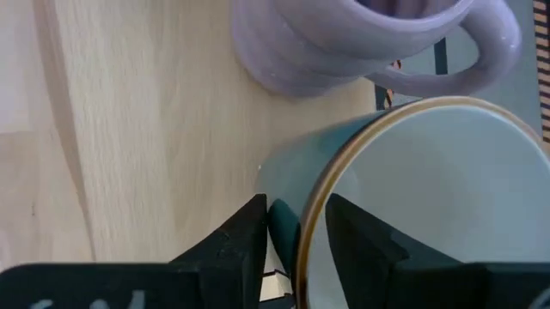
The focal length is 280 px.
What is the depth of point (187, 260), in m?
0.059
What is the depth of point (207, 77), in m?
0.177
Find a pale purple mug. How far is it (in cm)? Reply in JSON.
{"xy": [314, 44], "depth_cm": 9.9}
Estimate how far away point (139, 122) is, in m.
0.170
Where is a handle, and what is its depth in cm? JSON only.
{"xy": [490, 22], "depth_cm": 9.8}
